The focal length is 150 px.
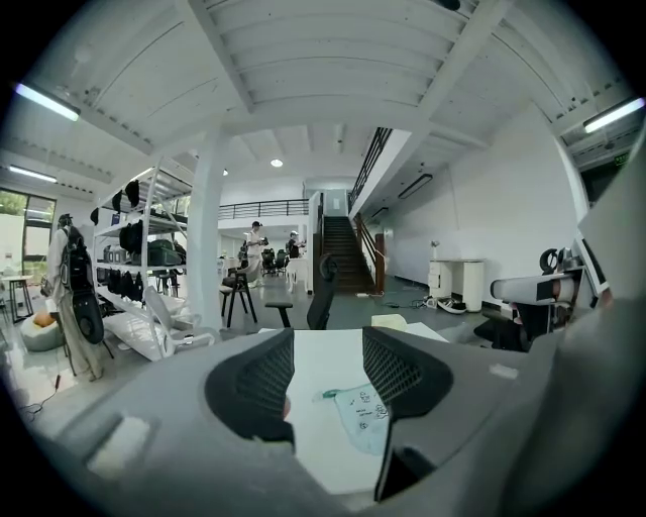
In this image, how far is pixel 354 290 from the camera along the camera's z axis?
336.6cm

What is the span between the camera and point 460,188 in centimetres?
211.1

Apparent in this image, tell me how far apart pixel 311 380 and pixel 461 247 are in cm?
316.1

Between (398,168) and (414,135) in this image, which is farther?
(398,168)

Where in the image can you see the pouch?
[363,415]

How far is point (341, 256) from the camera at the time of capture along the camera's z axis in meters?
3.970

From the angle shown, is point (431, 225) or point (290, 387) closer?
point (290, 387)

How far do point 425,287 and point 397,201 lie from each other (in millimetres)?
2775

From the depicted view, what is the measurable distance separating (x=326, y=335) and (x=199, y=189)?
1.735 meters

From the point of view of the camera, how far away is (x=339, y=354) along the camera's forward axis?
0.493 metres

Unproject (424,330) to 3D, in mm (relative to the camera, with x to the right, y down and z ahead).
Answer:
(453, 353, 601)

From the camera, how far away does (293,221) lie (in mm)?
4502

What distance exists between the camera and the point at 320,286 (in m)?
1.148

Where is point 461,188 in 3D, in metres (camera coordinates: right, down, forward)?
(2.415, -1.202, 2.089)

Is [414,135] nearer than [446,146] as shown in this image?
Yes

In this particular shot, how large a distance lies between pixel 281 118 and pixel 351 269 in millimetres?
3285

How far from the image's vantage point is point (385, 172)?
2.546 m

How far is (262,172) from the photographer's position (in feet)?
15.163
